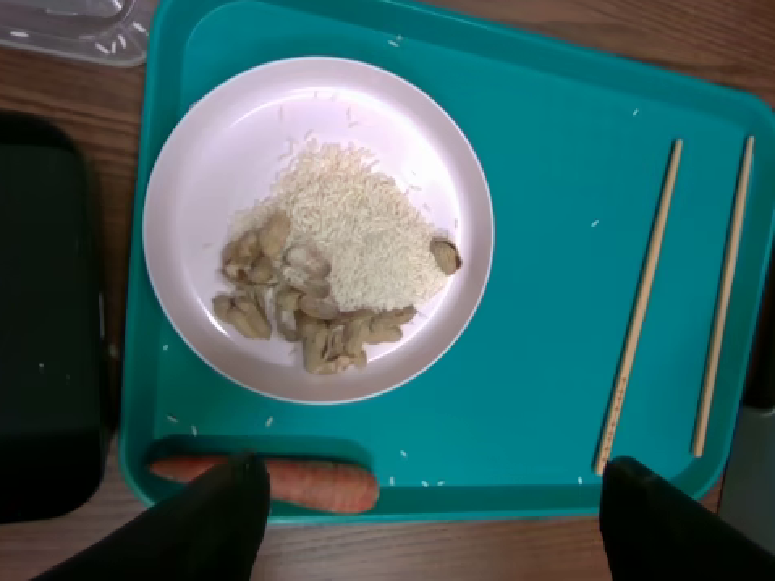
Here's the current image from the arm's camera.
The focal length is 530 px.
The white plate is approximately 7 inches in width.
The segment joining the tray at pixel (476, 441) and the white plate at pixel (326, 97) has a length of 9 inches.
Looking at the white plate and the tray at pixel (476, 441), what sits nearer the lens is the white plate.
